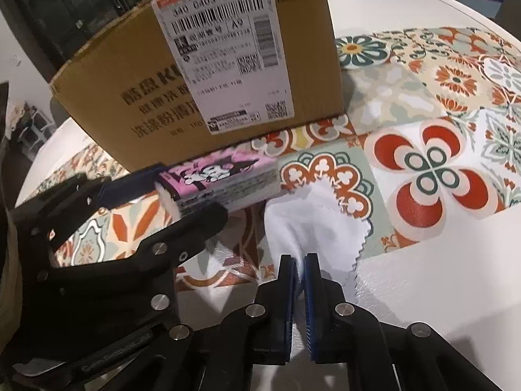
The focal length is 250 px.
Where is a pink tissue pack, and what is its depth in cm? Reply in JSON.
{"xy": [234, 177], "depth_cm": 13.3}
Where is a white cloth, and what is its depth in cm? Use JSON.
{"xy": [305, 221], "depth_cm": 15.2}
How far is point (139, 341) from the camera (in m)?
0.061
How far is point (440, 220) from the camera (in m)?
0.142
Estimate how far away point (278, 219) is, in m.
0.152
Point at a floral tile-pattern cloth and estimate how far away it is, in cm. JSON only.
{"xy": [453, 130], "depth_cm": 17.3}
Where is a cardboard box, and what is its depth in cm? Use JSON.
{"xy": [118, 77], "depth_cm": 12.9}
